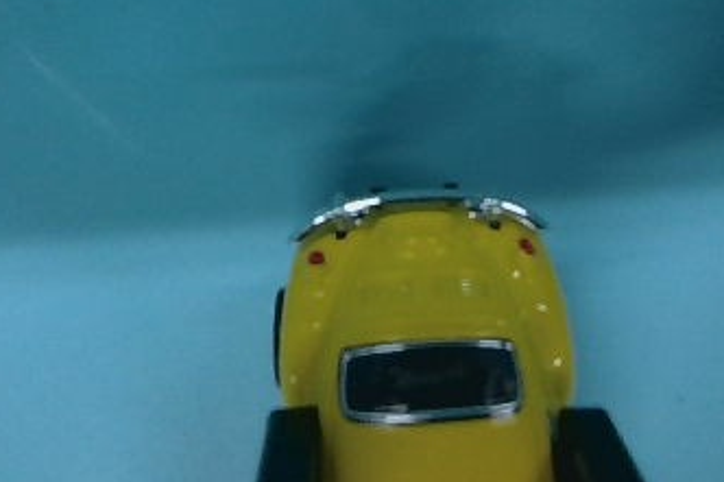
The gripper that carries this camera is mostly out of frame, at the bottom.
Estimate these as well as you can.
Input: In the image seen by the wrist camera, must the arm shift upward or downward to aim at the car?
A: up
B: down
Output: A
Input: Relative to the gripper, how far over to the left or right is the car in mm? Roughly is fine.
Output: left by 3 millimetres
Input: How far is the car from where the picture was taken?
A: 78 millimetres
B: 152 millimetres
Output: B
